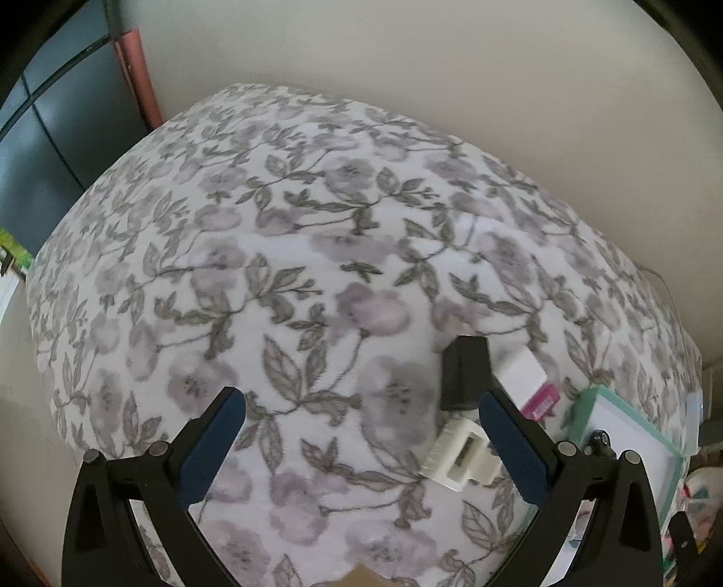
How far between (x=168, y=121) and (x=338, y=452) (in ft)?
2.403

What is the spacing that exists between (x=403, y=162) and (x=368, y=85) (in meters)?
0.233

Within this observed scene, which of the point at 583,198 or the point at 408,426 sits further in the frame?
the point at 583,198

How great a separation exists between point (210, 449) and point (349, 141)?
0.399 metres

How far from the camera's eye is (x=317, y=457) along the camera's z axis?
0.191 metres

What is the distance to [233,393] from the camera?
98 mm

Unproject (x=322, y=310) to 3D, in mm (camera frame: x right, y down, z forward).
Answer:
(-33, 0, 240)

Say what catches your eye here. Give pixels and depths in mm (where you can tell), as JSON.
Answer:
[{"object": "dark panel", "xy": [50, 149]}, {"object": "white cube", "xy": [520, 373], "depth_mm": 196}, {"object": "cloth", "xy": [280, 253], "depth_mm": 251}, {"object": "white clip", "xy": [461, 456], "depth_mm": 181}, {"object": "pink bar", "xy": [540, 407], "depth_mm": 200}, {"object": "black block", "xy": [466, 375], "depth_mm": 183}]

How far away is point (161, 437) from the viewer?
184 mm

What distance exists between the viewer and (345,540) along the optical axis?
0.534ft

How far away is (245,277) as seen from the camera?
24.9 cm

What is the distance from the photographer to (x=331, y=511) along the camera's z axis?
0.173m

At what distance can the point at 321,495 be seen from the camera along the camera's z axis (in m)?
0.179

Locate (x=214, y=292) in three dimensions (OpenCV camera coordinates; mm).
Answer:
(-141, -17, 243)

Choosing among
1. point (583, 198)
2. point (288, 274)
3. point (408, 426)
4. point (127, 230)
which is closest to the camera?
point (408, 426)

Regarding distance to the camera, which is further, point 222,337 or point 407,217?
point 407,217

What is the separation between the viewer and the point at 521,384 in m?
0.193

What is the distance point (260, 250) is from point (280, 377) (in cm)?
12.2
